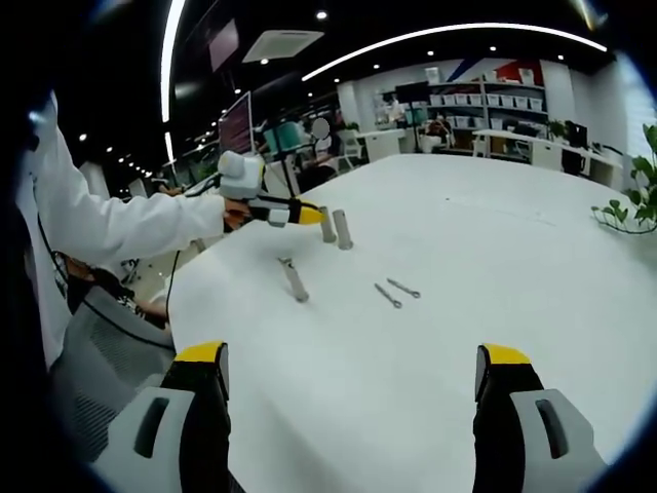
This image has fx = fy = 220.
* **distance the spot at (402, 288) to the bare pin at (342, 228):** 14.4cm.
* **measured depth of the spot at (191, 138):** 366.5cm.
* **which farther the bare pin at (342, 228) vs the spot at (402, 288):** The bare pin at (342, 228).
* **the spot at (264, 258) camera distance:** 40.5cm.
* **depth of the spot at (264, 268):** 37.1cm.
